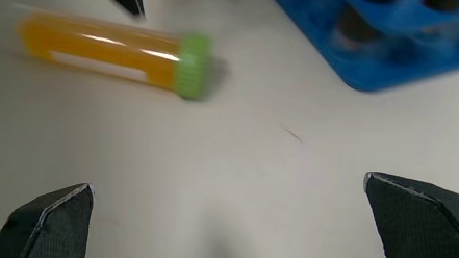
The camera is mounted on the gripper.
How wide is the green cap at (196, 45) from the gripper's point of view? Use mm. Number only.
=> 16
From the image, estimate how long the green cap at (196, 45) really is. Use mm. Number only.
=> 34
